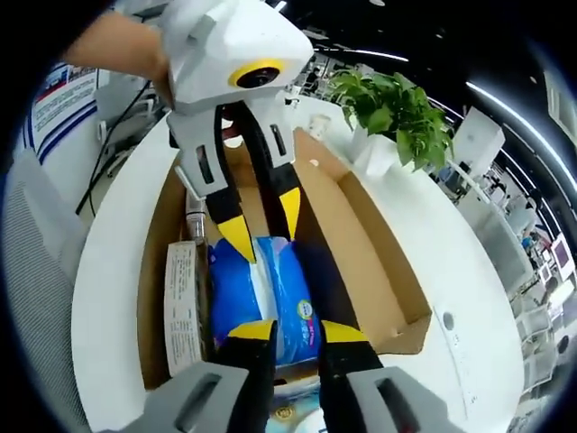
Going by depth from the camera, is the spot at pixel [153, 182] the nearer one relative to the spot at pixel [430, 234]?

Yep.

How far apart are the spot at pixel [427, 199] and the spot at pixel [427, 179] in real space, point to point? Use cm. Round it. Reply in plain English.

Roughly 28 centimeters in a straight line.

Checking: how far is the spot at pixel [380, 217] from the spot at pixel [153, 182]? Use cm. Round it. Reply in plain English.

Looks like 41 centimeters.

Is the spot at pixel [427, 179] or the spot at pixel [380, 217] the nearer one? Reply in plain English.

The spot at pixel [380, 217] is nearer.

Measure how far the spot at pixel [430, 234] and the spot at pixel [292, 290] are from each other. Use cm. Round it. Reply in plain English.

Somewhere around 44 centimeters.

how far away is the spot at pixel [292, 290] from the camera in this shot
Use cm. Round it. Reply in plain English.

Roughly 16 centimeters.

